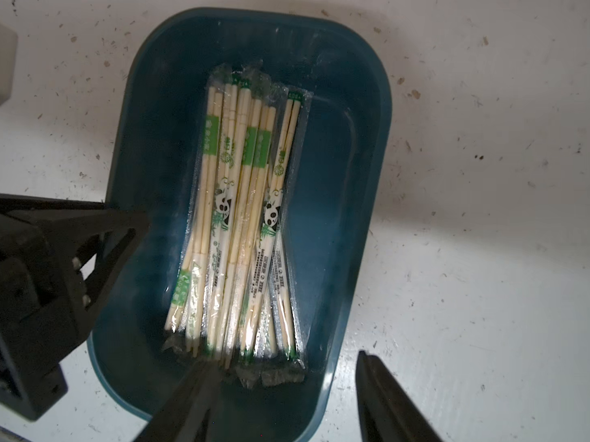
Input: From the camera, how far is point (411,276)? Roughly is fine. Write numbers in words.
Output: twenty centimetres
Input: Which is the far one, point (156,98) or point (37,17)?
Output: point (37,17)
Input: If you measured straight from point (302,206) to point (156,98) with a ruler, what would you get? Roughly is fine. Write numbers in words.
Output: thirteen centimetres
Input: Depth estimate for point (170,283), please. Roughly is fine. Write numbers in words.
Output: twenty-three centimetres
Input: What's the distance to point (539,327) from the camera position? Roughly is fine. Write numbers in words.
Output: nineteen centimetres
Input: What depth would a depth sensor at the camera report for point (302,206)? Roughly is fine. Write numbers in words.
Output: twenty-two centimetres
Input: Estimate the distance from the camera to point (269,273). Roughly is fine. Write numbers in words.
Output: twenty-two centimetres
